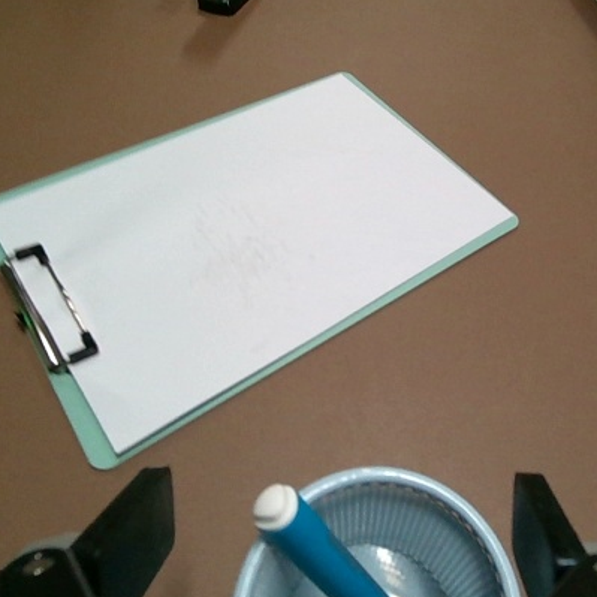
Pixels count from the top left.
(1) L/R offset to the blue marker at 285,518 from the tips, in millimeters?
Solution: 20mm to the left.
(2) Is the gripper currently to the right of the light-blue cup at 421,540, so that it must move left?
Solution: No.
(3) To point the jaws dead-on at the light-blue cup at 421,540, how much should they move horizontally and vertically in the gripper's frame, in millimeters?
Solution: 25mm to the right, then 54mm down.
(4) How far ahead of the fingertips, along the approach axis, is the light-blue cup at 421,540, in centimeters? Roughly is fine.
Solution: Around 6cm.
